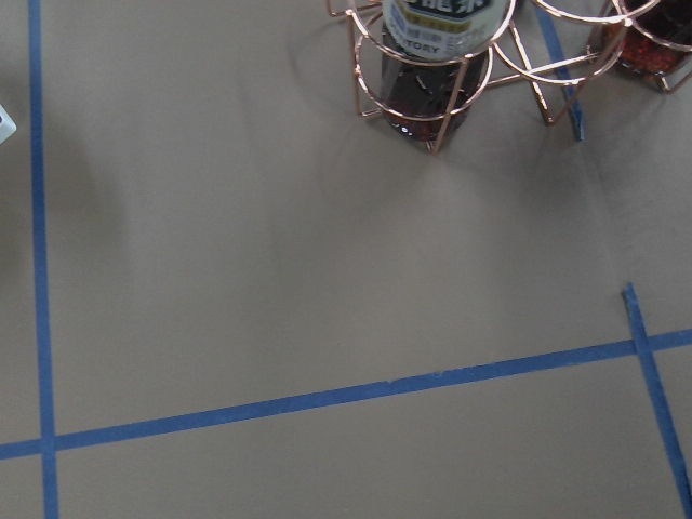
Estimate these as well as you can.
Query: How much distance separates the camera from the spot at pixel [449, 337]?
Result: About 33.6 centimetres.
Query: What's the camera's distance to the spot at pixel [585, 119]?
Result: About 36.2 centimetres.
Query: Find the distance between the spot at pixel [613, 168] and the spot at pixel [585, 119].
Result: About 4.1 centimetres.
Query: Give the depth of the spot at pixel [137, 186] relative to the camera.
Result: About 37.4 centimetres.
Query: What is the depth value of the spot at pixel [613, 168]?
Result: About 35.3 centimetres.
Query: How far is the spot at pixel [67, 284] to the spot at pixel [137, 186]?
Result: About 8.7 centimetres.
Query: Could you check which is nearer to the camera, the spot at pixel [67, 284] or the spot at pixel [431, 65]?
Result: The spot at pixel [431, 65].
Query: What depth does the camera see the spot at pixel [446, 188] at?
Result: About 35.8 centimetres.
